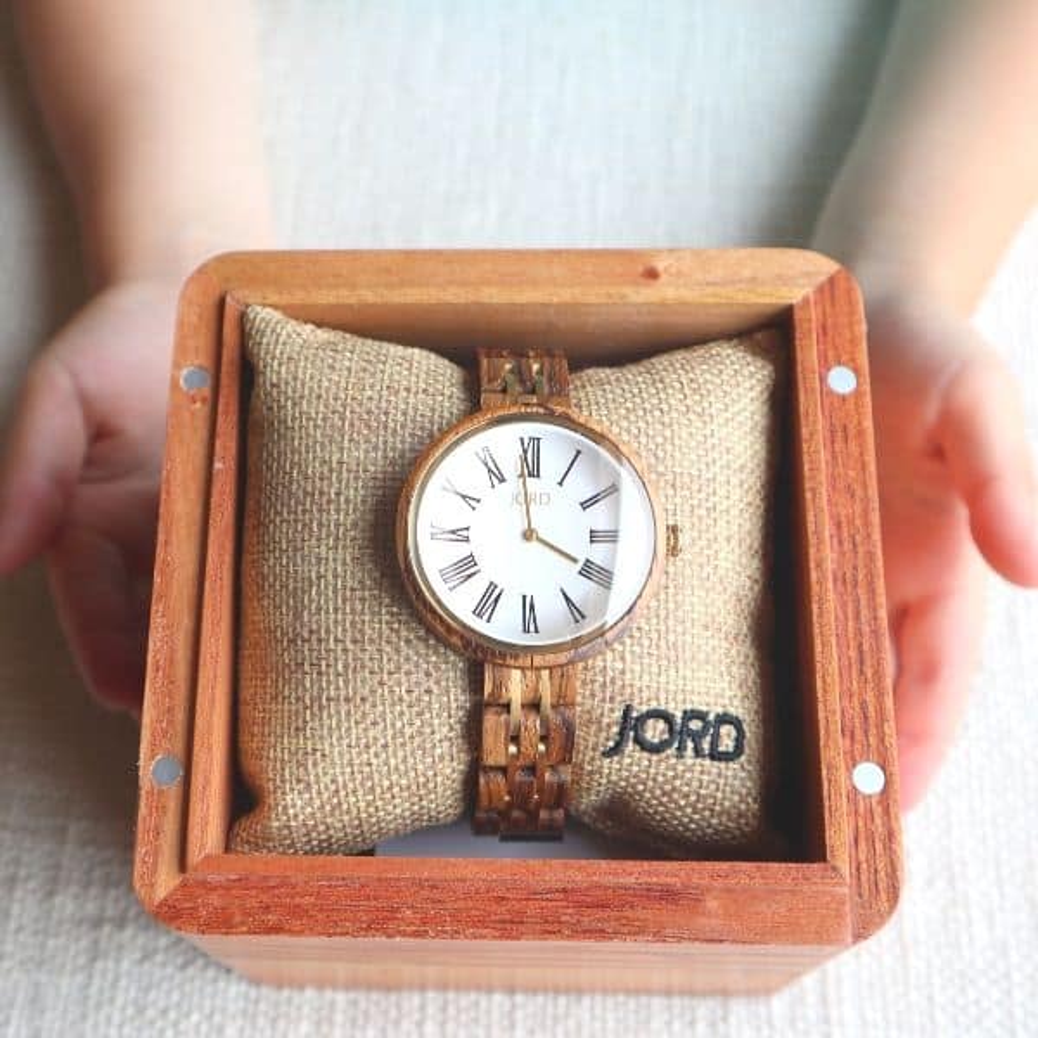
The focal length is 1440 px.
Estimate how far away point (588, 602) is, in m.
0.207
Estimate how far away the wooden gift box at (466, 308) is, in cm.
20.4
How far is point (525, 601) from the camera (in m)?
0.203
